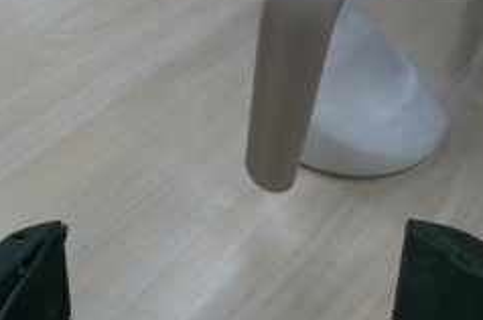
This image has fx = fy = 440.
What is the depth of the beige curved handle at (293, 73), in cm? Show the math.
True size ≈ 1.7 cm
Endpoints: (255, 62), (319, 82)
Size in the image = √((319 − 255)² + (82 − 62)²) = 67 px
Distance from the camera = focal length × true size ÷ size in the image = 440 × 1.7 ÷ 67 = 11.2 cm
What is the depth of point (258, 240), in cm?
16.1
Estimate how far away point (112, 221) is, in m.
0.168
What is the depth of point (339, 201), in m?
0.170
